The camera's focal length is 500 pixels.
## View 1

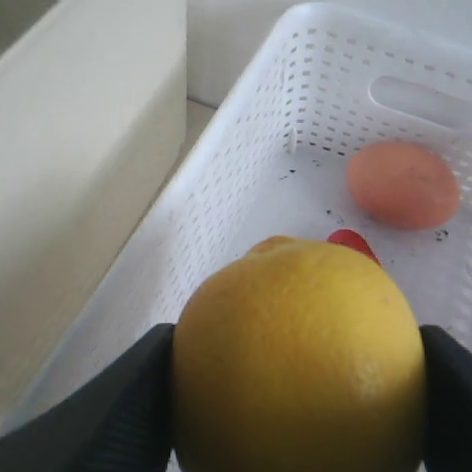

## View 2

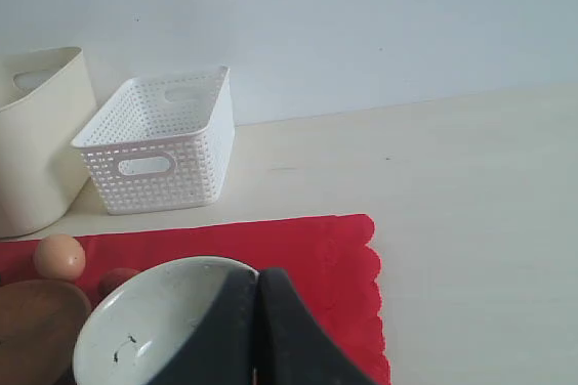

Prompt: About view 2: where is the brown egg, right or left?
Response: left

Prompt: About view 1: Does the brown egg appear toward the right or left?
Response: right

